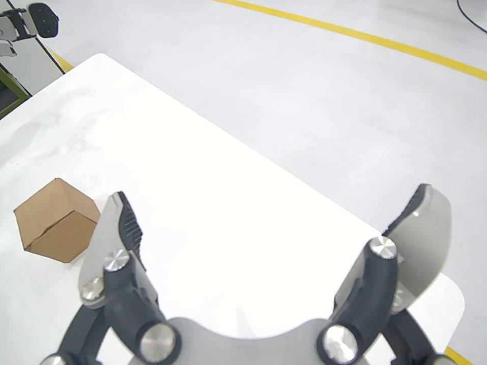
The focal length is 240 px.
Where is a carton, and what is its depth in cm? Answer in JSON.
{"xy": [55, 222], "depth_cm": 32.0}
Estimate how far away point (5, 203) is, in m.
0.448
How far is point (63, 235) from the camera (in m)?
0.336
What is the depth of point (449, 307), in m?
0.274
